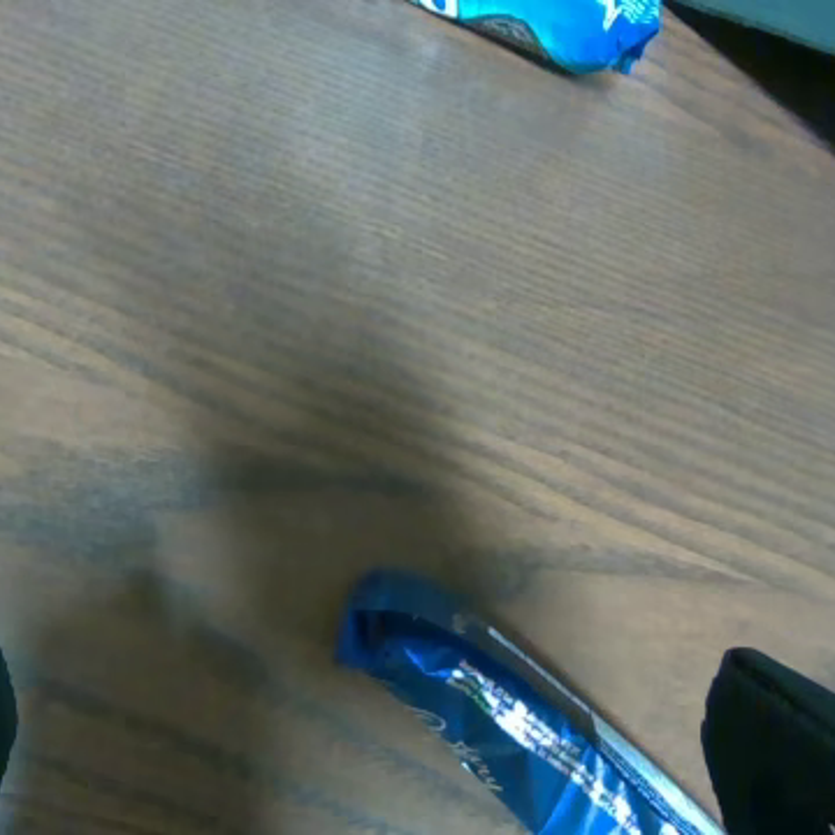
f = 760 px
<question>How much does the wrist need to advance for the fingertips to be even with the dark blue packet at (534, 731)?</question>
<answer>5.9 cm</answer>
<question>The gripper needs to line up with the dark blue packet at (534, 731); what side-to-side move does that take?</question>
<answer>Right by 4.5 cm</answer>
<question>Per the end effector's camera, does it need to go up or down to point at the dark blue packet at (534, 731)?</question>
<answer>Down</answer>
